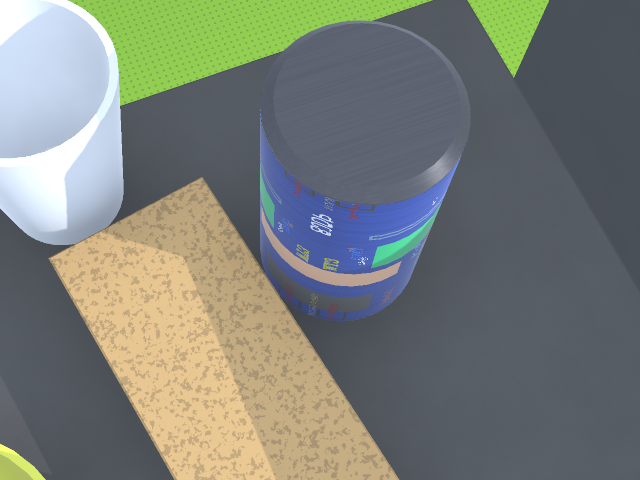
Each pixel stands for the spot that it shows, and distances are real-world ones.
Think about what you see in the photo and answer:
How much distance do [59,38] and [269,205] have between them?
10.4 cm

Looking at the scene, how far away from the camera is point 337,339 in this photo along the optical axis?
386 mm

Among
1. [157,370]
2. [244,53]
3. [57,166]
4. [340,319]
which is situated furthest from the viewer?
[244,53]

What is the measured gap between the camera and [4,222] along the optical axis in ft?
1.305

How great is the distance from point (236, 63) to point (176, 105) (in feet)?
3.103

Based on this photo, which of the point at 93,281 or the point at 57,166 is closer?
the point at 57,166

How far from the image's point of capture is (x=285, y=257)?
345 mm

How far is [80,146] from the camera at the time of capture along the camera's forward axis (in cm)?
31.4

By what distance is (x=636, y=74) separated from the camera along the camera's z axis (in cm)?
47.9

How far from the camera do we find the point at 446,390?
1.249 ft

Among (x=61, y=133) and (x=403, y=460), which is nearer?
(x=403, y=460)

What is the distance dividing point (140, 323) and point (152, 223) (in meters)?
0.041

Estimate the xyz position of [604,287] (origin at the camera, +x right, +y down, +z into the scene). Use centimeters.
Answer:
(12.2, 2.0, 40.2)

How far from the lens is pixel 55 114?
0.390 m

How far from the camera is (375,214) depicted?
0.943ft

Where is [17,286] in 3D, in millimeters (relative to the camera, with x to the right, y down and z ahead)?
(-125, 19, 387)

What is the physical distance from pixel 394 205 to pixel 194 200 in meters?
0.117
